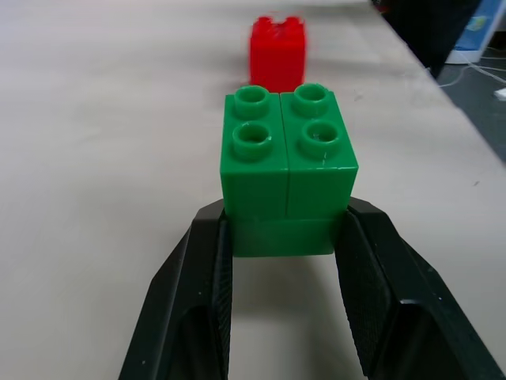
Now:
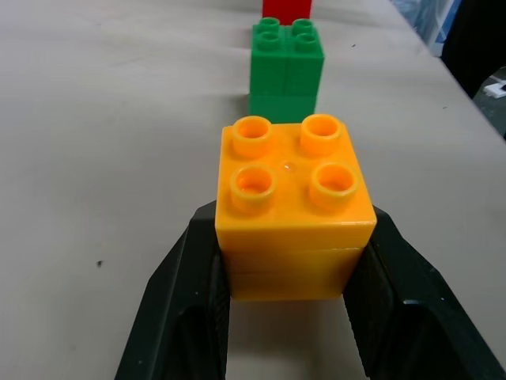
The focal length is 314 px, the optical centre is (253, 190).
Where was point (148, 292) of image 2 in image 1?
on the gripper
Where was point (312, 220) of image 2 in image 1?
moved
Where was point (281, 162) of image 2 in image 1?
moved
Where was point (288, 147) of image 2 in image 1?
moved
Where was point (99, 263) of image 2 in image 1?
out of view
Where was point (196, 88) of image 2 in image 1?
[167, 173]
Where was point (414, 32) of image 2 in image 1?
[427, 72]
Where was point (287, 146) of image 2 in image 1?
moved
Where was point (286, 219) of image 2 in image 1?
moved
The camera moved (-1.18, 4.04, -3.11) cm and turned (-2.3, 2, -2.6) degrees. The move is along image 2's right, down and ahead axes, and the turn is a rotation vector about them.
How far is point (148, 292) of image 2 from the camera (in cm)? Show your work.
Match in image 1: it moves with the camera, so can't triangulate
Depth by eye ≈ 6.3 cm
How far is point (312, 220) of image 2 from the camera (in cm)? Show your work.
Match in image 1: it moved, so can't triangulate
Depth by eye ≈ 6.4 cm
